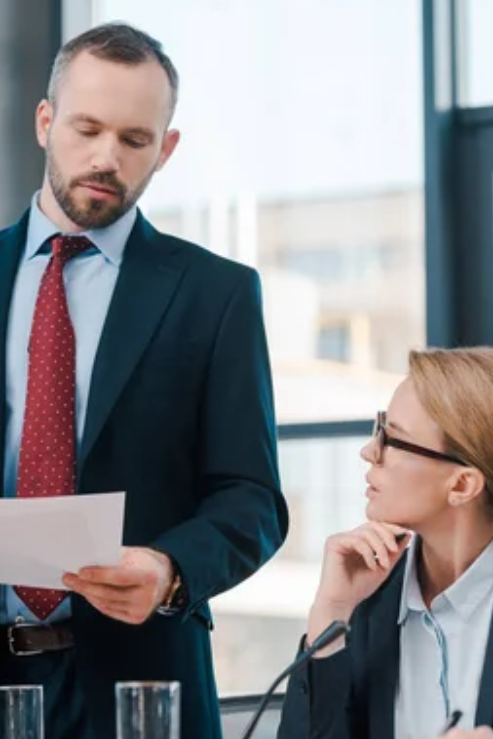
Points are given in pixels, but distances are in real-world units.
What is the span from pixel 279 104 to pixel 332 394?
68cm

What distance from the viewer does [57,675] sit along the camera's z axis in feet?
8.34

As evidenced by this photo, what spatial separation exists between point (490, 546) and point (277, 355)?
1.85m

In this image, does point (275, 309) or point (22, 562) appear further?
point (275, 309)

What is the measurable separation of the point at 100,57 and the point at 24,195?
1.86 meters

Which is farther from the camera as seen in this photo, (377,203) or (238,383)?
(377,203)

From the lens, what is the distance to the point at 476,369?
8.89 ft

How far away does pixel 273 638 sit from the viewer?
4.33 metres

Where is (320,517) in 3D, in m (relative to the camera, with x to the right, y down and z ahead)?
(0.16, 0.32, 4.36)

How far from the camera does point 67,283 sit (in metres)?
2.77

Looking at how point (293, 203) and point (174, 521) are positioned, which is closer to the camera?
point (174, 521)

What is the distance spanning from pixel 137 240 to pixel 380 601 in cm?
61

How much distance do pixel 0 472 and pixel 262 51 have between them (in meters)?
2.14

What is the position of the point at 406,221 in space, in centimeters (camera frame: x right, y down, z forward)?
(35, -33, 441)

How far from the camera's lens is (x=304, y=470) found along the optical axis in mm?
4396

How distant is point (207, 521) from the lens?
2585mm

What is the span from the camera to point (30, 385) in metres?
2.65

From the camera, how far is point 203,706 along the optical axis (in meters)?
2.61

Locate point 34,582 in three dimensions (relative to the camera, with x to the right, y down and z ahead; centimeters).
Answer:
(-26, 26, 239)

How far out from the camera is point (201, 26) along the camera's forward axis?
463 centimetres

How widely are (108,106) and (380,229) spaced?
1.77m
